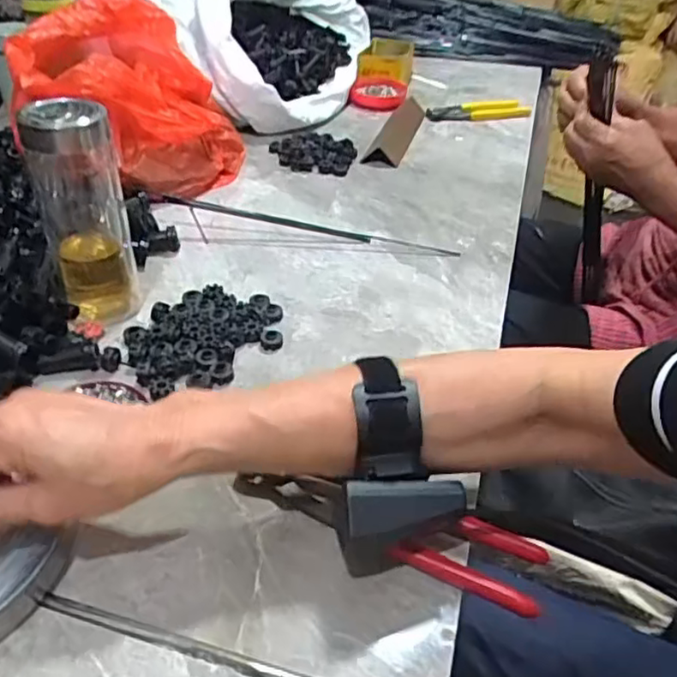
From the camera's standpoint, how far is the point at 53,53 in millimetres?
728

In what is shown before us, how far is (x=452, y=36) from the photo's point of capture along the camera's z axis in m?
1.164

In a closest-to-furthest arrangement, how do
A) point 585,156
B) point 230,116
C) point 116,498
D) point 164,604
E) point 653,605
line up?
point 116,498
point 164,604
point 653,605
point 585,156
point 230,116

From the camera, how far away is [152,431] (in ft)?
1.097

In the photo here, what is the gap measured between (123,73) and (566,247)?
71.5 centimetres

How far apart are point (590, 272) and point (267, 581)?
2.439 feet

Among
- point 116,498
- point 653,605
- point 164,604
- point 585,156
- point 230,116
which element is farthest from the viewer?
point 230,116

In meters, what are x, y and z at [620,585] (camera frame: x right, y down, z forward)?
(0.264, 0.232, 0.601)

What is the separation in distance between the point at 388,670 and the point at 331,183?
58.2 centimetres

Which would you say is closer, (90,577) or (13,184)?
(90,577)

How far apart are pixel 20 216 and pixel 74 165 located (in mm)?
148

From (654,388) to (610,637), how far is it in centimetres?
28.1

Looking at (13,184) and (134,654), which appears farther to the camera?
(13,184)

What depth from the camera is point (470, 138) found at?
2.908 feet

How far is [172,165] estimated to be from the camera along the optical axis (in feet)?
2.383

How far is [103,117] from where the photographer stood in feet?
1.580

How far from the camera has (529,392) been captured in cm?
34.6

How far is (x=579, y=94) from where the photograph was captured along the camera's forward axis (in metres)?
0.765

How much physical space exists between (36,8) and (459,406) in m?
0.814

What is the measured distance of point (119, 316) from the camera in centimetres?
55.9

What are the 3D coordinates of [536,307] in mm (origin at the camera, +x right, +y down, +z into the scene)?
(258, -41, 834)

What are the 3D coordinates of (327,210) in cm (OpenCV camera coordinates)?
(-1.2, -14.6, 72.9)

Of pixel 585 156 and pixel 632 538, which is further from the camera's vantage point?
pixel 585 156
